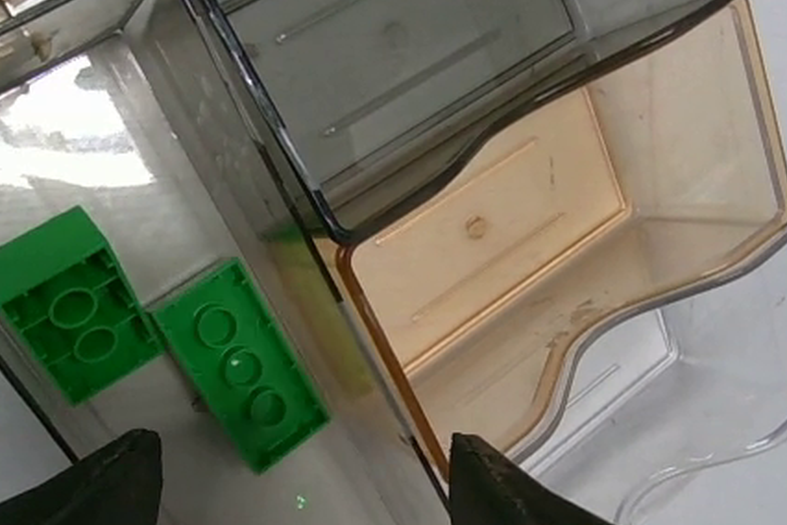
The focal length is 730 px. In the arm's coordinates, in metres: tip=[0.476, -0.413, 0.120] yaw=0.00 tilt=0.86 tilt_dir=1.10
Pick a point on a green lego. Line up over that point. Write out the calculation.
Green lego: pixel (56, 281)
Going straight down, the gripper lands at: (176, 383)
Offset right in the picture ≈ -0.038 m
Offset up in the picture ≈ 0.034 m
Picture right, in the arm's axes = (cos(yaw), sin(yaw)) = (cos(0.00), sin(0.00)) = (1.000, 0.000)
Picture up, in the arm's axes = (-sin(yaw), cos(yaw)) = (0.000, 1.000)
Move = offset right × picture right + offset up × picture up = -0.038 × (1.000, 0.000) + 0.034 × (0.000, 1.000) = (-0.038, 0.034) m
Goal = tip + move = (0.476, -0.413) + (-0.038, 0.034) = (0.438, -0.379) m
Distance to move = √((-0.038)² + 0.034²) = 0.051 m
Lined up to begin with (within 0.02 m)? 0.051 ≥ 0.02, so no
